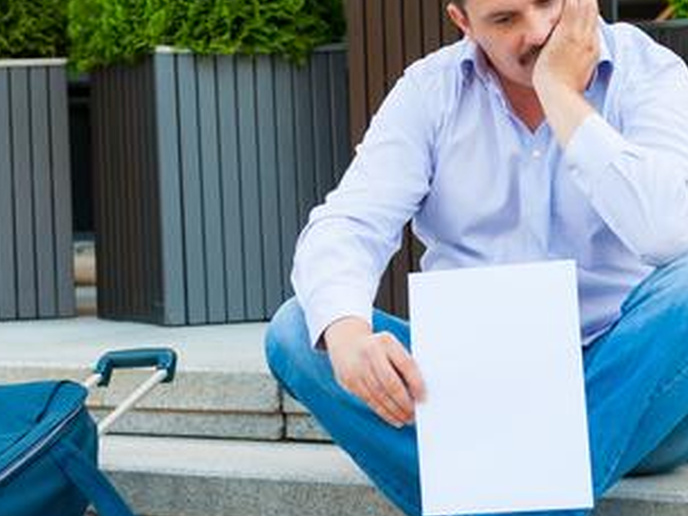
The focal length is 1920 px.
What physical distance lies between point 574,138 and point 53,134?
3.15 m

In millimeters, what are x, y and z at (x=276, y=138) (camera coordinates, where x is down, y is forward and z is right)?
(-327, 5251, -185)

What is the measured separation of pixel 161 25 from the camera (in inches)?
203

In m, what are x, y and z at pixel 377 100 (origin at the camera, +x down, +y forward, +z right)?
(-0.40, 4.86, 0.09)

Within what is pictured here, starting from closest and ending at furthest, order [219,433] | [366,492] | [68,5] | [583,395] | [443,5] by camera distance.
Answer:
[583,395] < [366,492] < [219,433] < [443,5] < [68,5]

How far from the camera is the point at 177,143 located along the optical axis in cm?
518

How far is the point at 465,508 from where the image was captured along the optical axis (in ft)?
9.14

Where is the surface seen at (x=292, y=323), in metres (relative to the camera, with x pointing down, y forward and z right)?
(0.10, 3.07, -0.08)

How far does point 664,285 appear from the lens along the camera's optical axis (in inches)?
113

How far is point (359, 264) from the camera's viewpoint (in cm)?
299

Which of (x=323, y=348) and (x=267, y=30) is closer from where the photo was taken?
(x=323, y=348)

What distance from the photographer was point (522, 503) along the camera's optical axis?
9.05 ft

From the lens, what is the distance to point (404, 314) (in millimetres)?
4857

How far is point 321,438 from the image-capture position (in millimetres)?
3865

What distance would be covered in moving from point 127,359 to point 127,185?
211 cm

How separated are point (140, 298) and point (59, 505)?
2179 millimetres

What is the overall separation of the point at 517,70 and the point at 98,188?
2.75 m

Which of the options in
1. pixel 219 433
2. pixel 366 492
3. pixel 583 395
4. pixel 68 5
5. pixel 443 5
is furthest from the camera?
pixel 68 5

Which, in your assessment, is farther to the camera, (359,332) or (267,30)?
(267,30)

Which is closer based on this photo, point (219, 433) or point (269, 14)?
point (219, 433)

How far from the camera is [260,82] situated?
5.21 m

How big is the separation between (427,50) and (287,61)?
1.79 ft

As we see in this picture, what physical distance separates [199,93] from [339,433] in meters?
2.30
